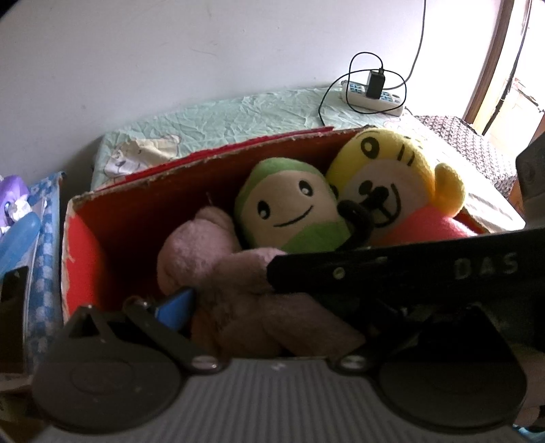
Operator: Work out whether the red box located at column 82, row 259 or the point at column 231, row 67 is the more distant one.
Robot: I think the point at column 231, row 67.
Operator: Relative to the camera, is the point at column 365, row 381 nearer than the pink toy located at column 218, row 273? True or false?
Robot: True.
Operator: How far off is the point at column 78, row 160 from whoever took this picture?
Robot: Looks like 43.5 centimetres.
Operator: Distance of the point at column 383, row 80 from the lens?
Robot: Looks like 49.1 centimetres.
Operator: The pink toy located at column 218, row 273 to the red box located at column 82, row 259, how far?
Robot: About 10.2 centimetres.
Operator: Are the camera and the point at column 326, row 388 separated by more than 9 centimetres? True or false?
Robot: False.
